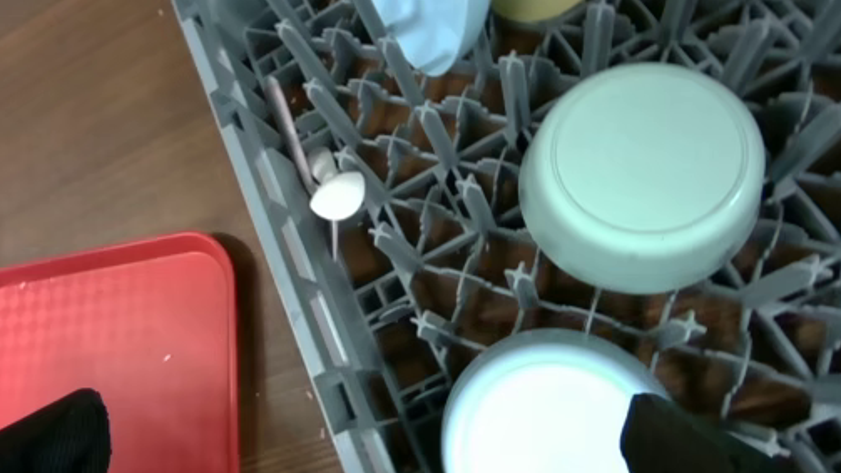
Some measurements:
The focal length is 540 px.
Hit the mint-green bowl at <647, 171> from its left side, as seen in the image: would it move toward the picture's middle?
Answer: no
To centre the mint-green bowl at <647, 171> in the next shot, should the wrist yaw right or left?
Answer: right
